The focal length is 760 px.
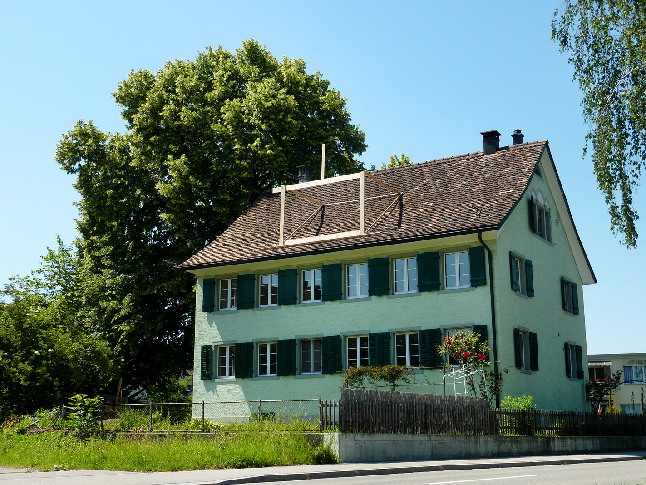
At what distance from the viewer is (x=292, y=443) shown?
1562cm

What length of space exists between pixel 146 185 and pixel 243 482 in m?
23.3

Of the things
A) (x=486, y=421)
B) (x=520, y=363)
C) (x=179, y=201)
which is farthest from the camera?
(x=179, y=201)

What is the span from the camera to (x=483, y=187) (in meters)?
26.4

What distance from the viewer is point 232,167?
32.4 m

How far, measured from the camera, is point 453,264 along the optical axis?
24.6 metres

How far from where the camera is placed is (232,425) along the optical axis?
19015 millimetres

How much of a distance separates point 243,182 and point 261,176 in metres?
0.87

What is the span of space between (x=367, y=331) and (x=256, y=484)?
13.8m

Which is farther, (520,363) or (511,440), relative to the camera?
(520,363)

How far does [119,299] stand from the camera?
1286 inches

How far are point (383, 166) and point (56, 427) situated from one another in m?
24.6

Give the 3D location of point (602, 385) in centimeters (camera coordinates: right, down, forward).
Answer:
(1064, 543, 2855)

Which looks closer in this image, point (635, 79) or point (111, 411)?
point (635, 79)

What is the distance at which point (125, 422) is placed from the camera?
68.3ft

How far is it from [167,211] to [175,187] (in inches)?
90.7

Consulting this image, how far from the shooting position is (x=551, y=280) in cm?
2856

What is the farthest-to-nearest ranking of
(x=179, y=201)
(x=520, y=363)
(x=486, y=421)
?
(x=179, y=201)
(x=520, y=363)
(x=486, y=421)

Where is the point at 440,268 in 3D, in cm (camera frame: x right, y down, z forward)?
(383, 86, 2462)

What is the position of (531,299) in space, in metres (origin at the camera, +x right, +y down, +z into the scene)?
(7.31, 2.00, 26.29)

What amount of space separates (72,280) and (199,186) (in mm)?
12007

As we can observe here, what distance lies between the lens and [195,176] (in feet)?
104

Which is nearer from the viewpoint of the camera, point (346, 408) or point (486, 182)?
point (346, 408)
